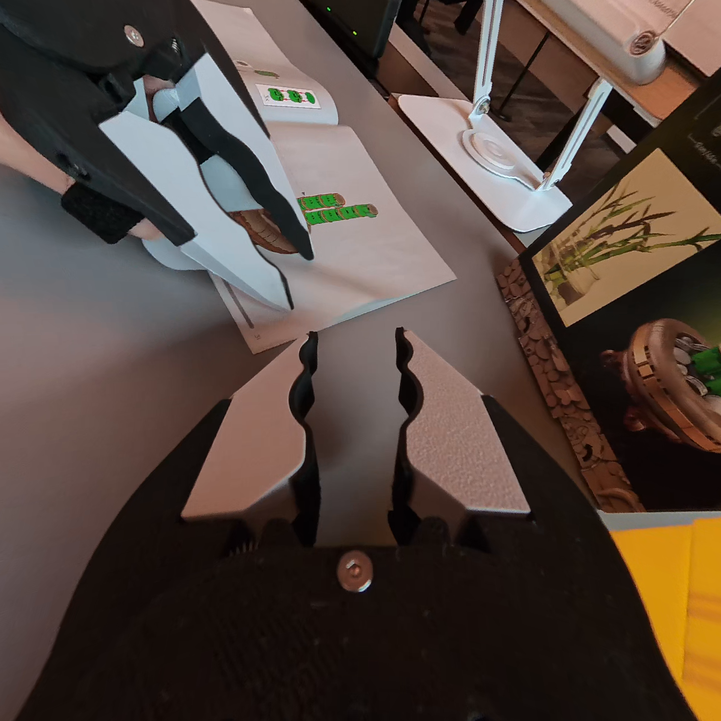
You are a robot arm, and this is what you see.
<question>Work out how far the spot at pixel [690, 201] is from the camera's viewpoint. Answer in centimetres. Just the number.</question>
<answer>15.2</answer>
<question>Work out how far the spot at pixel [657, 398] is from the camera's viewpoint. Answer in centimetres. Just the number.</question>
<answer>16.3</answer>
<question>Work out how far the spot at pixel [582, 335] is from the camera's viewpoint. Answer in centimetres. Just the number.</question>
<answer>19.8</answer>
